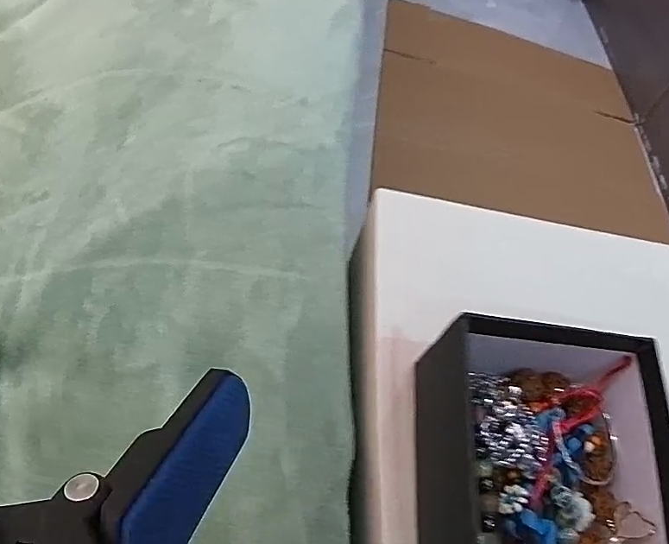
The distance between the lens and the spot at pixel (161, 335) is 0.241 metres.
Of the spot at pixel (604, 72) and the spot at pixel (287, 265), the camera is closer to the spot at pixel (287, 265).
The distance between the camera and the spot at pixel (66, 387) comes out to 0.219 metres.
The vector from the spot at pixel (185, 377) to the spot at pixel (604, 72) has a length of 1.479 metres.
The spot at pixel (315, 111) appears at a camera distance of 0.341 metres.
